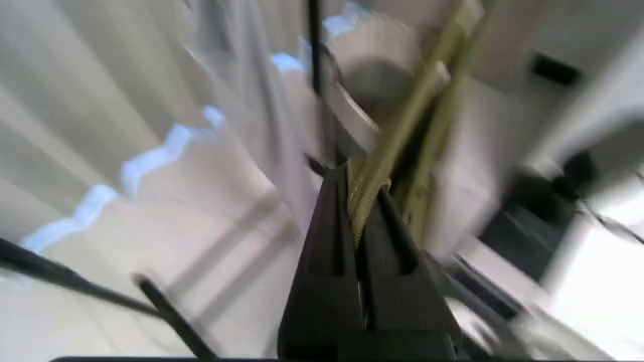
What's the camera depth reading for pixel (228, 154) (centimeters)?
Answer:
135.4
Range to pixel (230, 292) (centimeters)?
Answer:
106.2
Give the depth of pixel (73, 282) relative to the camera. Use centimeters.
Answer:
60.9
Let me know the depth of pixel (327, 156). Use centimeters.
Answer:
115.2
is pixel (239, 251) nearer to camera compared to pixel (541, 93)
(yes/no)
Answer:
yes
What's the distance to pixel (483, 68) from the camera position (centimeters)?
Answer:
152.1
